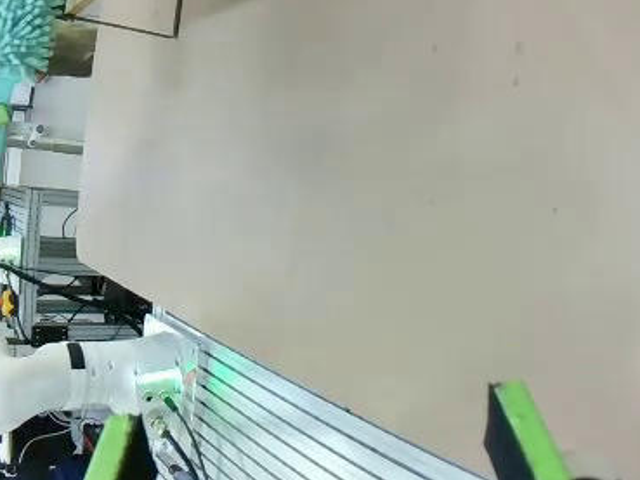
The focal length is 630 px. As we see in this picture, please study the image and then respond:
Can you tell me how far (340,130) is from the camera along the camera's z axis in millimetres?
537

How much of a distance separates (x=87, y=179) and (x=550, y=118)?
3.121 ft

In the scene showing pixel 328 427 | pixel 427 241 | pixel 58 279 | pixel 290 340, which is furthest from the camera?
pixel 58 279

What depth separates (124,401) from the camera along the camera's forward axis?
1.012 metres

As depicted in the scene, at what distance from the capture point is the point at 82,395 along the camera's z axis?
38.50 inches

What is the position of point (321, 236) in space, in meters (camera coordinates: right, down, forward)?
(0.002, -0.003, 0.552)

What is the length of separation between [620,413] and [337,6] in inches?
16.40

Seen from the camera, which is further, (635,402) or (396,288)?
(396,288)

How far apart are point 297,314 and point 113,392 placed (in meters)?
0.574

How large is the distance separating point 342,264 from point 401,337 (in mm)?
90

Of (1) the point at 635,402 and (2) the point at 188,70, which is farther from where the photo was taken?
(2) the point at 188,70

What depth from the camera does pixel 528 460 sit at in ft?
0.390

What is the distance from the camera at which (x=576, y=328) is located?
35.2 cm

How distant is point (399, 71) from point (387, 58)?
0.019 metres

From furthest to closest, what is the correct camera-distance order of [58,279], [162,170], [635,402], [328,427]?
[58,279]
[162,170]
[328,427]
[635,402]

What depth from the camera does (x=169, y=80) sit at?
83.7 centimetres

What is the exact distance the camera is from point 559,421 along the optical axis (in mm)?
356

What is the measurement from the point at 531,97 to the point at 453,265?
0.421ft

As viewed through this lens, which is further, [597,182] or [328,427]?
[328,427]

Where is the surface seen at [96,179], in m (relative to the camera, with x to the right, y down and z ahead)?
(-0.407, -0.109, 1.084)

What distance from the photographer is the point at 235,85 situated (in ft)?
2.254

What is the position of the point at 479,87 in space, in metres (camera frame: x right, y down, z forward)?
(0.112, -0.106, 0.417)

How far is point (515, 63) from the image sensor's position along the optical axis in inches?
15.44
